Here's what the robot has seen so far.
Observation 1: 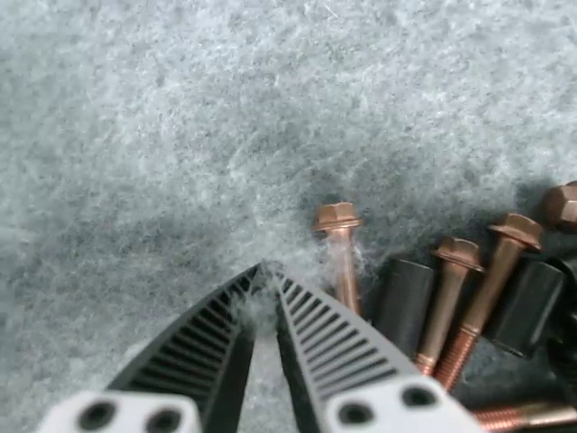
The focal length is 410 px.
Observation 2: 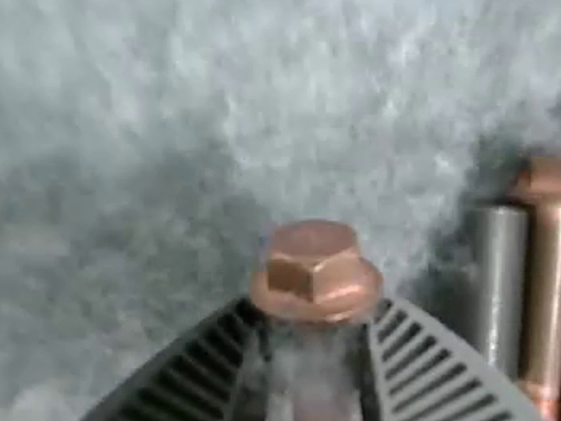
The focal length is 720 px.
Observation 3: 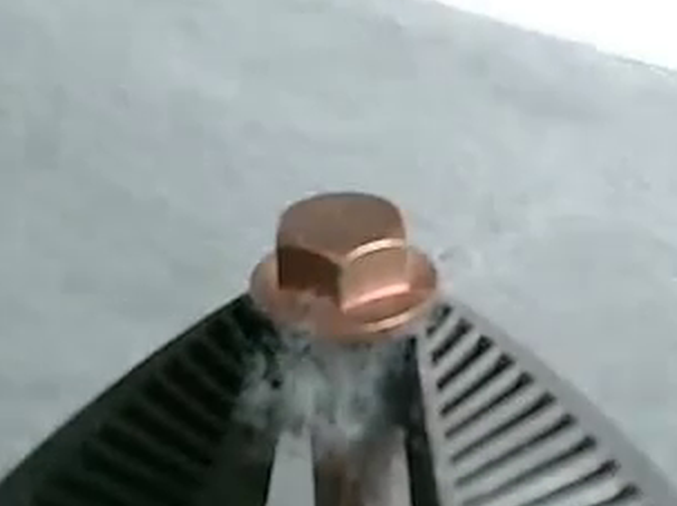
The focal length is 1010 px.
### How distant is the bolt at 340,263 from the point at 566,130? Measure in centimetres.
39 cm

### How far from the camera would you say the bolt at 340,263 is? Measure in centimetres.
11 cm

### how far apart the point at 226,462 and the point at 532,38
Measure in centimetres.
42 cm

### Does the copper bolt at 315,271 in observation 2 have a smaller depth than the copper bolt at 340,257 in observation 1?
Yes

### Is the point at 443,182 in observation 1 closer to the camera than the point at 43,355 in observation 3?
Yes

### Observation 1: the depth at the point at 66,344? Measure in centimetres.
16 cm

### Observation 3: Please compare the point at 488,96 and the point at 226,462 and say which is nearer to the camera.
The point at 226,462

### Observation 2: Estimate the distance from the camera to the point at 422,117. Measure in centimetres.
15 cm

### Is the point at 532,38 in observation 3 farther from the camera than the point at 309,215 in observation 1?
Yes

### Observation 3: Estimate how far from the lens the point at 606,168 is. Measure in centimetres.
46 cm

